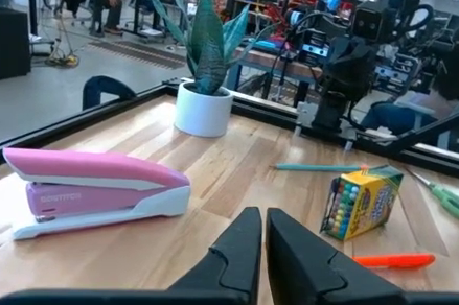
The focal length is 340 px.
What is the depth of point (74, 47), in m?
4.969
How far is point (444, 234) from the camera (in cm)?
47.6
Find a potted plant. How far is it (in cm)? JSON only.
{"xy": [210, 39], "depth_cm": 52.3}
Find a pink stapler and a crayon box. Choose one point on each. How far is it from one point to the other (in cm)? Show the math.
Pink stapler: at (92, 189), depth ≈ 31.9 cm
Crayon box: at (364, 189), depth ≈ 38.6 cm
Gap across the image ≈ 28.2 cm
Depth gap = 38.6 - 31.9 = 6.7 cm
Total distance = √(gap across the image² + depth gap²) = √(28.2² + 6.7²) = 29.0 cm
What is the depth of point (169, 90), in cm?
78.9
